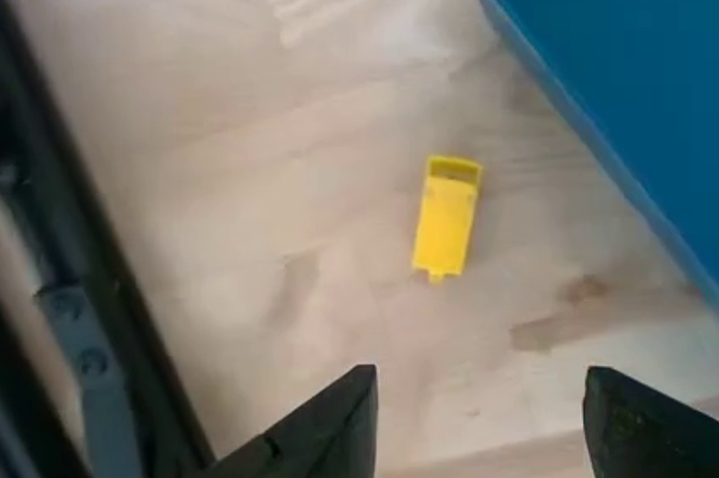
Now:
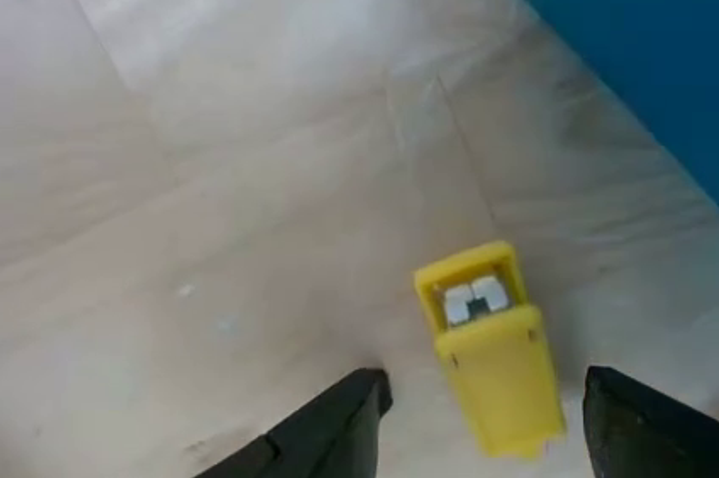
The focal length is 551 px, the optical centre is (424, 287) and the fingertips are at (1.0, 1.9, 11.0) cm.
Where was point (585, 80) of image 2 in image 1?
[523, 77]
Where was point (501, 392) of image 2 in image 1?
[445, 223]
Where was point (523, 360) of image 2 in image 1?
[461, 210]
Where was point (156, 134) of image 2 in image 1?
[292, 75]
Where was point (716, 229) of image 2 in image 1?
[592, 170]
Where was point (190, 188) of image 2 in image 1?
[308, 107]
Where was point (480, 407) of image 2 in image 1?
[429, 229]
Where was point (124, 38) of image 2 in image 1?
[290, 23]
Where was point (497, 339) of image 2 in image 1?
[454, 193]
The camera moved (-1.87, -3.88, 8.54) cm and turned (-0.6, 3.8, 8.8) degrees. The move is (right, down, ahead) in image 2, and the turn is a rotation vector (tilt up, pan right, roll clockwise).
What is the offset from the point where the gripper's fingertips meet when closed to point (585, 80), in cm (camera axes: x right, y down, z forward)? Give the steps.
Same point in image 1: (523, 77)
Lens distortion: small
Without the rotation = (523, 77) rotated by (0.6, -3.8, -8.8) degrees = (453, 62)
Parallax in x = 453 - 585 = -132 px
Pixels from centre = 453 - 424 = 29 px
Depth = (focal length * move right - pixels from centre * move ahead) / parallax = (551 * (-1.87) - 29 * 8.54) / (-132) = (-1030.37 - 247.66) / (-132) = -1278.03 / (-132) = 9.7 cm
Right of the camera = (x - centre x) * depth / focal length = (585 - 424) * 9.7 / 551 = 2.8 cm
Down from the camera = (y - centre y) * depth / focal length = (80 - 287) * 9.7 / 551 = -3.6 cm
Offset = (right, down, depth) - fingertips = (2.8, -3.6, 9.7) - (1.0, 1.9, 11.0) = (1.8, -5.5, -1.3) cm
Would the fingertips close on that exact spot? no
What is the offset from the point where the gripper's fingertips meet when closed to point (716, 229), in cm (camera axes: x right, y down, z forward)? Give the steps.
Same point in image 1: (592, 170)
Lens distortion: small
Without the rotation = (592, 170) rotated by (0.6, -3.8, -8.8) degrees = (533, 145)
Parallax in x = 533 - 716 = -183 px
Pixels from centre = 533 - 424 = 109 px
Depth = (focal length * move right - pixels from centre * move ahead) / parallax = (551 * (-1.87) - 109 * 8.54) / (-183) = (-1030.37 - 930.86) / (-183) = -1961.23 / (-183) = 10.7 cm
Right of the camera = (x - centre x) * depth / focal length = (716 - 424) * 10.7 / 551 = 5.7 cm
Down from the camera = (y - centre y) * depth / focal length = (229 - 287) * 10.7 / 551 = -1.1 cm
Offset = (right, down, depth) - fingertips = (5.7, -1.1, 10.7) - (1.0, 1.9, 11.0) = (4.7, -3.0, -0.3) cm
Would the fingertips close on that exact spot? no
